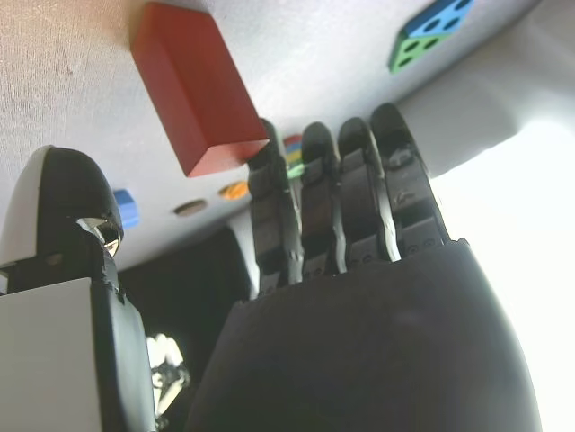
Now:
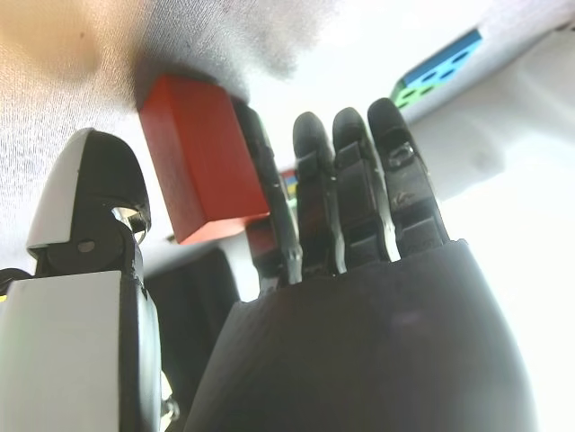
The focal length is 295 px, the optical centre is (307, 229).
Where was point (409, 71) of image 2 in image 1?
[409, 19]
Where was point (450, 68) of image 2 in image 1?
[454, 17]
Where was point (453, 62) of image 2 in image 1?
[456, 9]
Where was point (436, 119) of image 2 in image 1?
[444, 82]
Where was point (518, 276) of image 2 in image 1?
[529, 244]
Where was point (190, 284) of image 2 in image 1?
[200, 263]
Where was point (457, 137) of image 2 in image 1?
[467, 100]
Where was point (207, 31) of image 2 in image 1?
out of view
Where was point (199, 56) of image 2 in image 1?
out of view
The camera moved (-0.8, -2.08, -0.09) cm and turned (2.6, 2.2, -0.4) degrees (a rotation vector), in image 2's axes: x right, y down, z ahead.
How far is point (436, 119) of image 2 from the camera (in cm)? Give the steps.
In image 1: (444, 82)
Lens distortion: small
Without the rotation = (444, 82) rotated by (-2.6, -2.2, 0.4) degrees = (429, 101)
Parallax in y = 101 - 119 = -18 px
Pixels from centre = 101 - 229 = -128 px
Depth = (focal length * move down - pixels from centre * move ahead) / parallax = (295 * (-2.08) - (-128) * (-0.09)) / (-18) = (-613.6 - 11.52) / (-18) = -625.12 / (-18) = 34.7 cm
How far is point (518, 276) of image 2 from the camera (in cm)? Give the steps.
In image 1: (529, 244)
Lens distortion: small
Without the rotation = (529, 244) rotated by (-2.6, -2.2, 0.4) degrees = (512, 258)
Parallax in y = 258 - 276 = -18 px
Pixels from centre = 258 - 229 = 29 px
Depth = (focal length * move down - pixels from centre * move ahead) / parallax = (295 * (-2.08) - 29 * (-0.09)) / (-18) = (-613.6 - (-2.61)) / (-18) = -610.99 / (-18) = 33.9 cm
